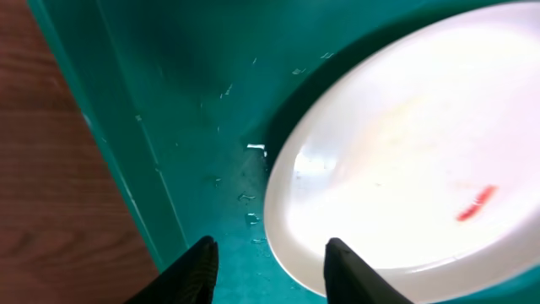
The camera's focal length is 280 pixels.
Prompt: Distance between end-effector fingertips and the white plate at <405, 169> (millimetres)?
Response: around 84 millimetres

Prompt: To point the jaws dead-on at the tray at <176, 127>, how much should they move horizontally and vertically in the gripper frame (millimetres)?
Response: left by 44 millimetres, up by 26 millimetres

Prompt: Given the gripper's current pointing direction, how far ahead of the fingertips is the tray at <176, 127> (millimetres)?
Response: around 51 millimetres

